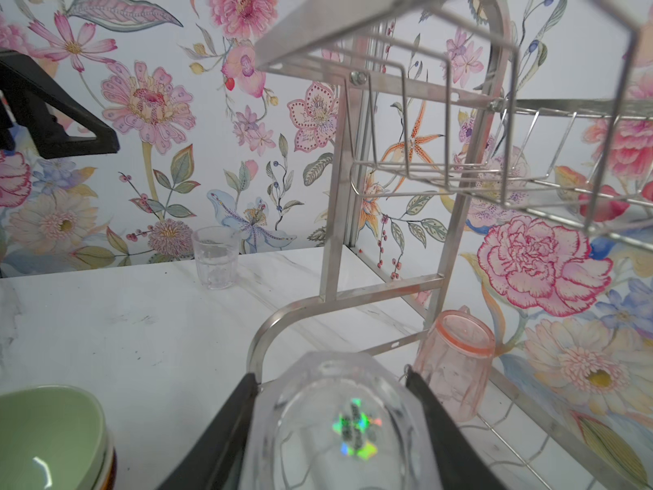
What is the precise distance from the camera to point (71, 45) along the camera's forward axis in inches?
17.43

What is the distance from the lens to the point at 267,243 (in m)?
0.727

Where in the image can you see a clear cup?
(342, 423)

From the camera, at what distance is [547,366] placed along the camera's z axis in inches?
14.88

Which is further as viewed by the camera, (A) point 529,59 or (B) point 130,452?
(A) point 529,59

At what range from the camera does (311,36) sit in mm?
85

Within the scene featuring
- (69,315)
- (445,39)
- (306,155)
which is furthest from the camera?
(306,155)

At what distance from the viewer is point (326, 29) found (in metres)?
0.076

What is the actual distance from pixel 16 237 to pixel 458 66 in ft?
2.796

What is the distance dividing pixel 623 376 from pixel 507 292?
0.142 m

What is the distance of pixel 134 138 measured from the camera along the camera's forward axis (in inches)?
20.76

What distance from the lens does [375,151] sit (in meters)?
0.627

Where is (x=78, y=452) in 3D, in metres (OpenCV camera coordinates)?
(-0.178, 0.140, 0.205)

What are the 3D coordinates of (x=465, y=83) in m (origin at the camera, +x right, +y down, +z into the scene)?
(0.236, -0.258, 0.452)

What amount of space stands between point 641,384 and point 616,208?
17.9 cm

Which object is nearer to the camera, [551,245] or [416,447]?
[416,447]

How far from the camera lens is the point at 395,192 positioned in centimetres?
61.8

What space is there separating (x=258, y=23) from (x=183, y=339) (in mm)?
560
